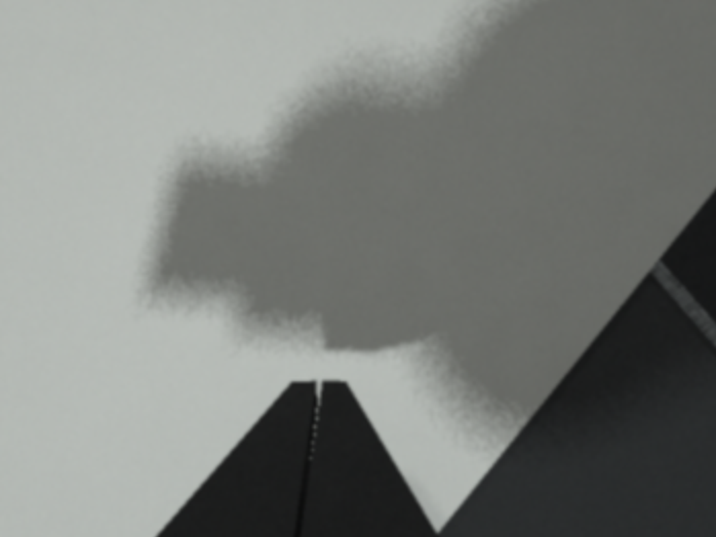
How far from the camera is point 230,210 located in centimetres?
14.9

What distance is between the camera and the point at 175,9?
16.1 cm

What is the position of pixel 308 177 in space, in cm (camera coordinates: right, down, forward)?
(-0.9, -1.7, 14.9)

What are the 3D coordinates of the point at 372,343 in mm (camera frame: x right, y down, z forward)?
(2, 13, 139)

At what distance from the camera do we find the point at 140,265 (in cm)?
14.7

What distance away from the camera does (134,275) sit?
0.15 meters

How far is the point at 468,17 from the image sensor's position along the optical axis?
0.507ft

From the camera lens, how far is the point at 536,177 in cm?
14.5

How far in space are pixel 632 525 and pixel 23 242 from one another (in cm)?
11.6

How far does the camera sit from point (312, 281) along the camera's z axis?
0.471ft

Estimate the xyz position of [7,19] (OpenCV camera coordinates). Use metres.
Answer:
(-0.070, -0.049, 0.164)

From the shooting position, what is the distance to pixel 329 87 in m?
0.15

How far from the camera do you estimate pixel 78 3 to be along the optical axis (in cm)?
16.3
